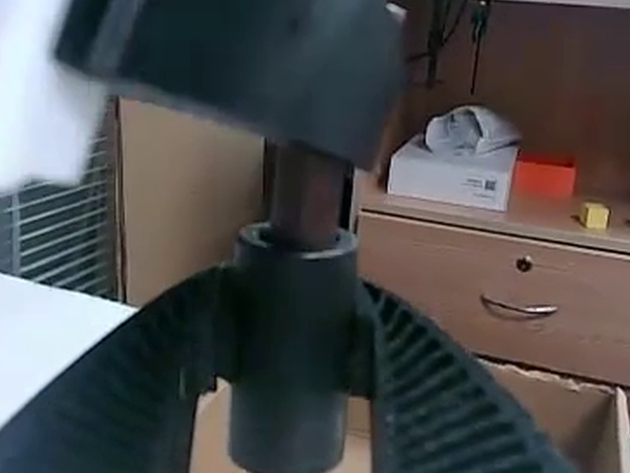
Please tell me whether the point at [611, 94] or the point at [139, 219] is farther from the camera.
point at [611, 94]
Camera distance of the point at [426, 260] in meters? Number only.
1.50
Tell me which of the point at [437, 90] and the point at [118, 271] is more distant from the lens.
point at [437, 90]
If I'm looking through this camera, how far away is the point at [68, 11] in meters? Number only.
0.06
